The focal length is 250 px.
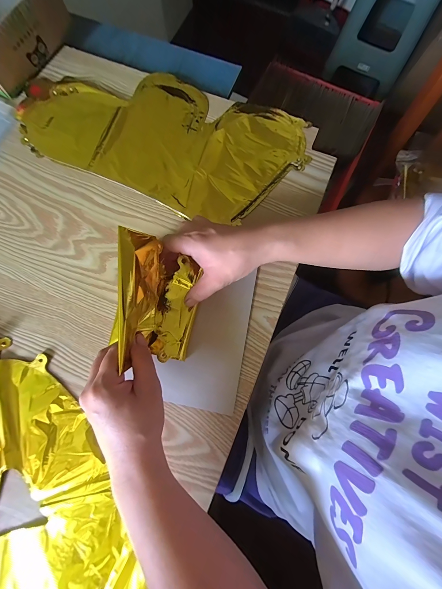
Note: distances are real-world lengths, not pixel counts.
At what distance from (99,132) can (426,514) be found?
0.551 metres

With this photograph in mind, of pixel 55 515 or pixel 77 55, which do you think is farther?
pixel 77 55

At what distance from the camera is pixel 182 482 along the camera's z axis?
0.287 m

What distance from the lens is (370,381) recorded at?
0.211 metres

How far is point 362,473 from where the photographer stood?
0.173 meters

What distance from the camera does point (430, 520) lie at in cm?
14.0

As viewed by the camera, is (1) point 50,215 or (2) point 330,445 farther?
(1) point 50,215

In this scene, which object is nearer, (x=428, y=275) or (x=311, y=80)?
(x=428, y=275)

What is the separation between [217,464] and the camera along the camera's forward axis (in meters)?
0.294

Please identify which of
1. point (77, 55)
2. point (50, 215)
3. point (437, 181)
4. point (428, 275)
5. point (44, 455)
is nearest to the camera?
point (428, 275)

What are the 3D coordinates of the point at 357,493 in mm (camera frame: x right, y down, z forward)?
(95, 138, 171)

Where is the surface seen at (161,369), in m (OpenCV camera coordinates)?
(-0.075, 0.095, 0.312)

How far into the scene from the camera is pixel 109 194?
14.70 inches

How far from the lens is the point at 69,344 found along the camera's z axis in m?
0.328

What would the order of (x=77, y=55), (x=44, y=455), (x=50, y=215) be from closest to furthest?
(x=44, y=455) → (x=50, y=215) → (x=77, y=55)

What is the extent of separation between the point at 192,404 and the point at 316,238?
0.247m

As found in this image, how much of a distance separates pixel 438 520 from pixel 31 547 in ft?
1.272

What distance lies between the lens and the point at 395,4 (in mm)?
1360

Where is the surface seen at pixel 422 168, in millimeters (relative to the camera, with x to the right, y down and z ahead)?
(564, -354, 690)

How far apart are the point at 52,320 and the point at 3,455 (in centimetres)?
16.4

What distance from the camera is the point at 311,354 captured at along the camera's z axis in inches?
14.26

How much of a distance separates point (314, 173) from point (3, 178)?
0.482 meters

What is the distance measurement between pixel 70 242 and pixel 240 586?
428mm
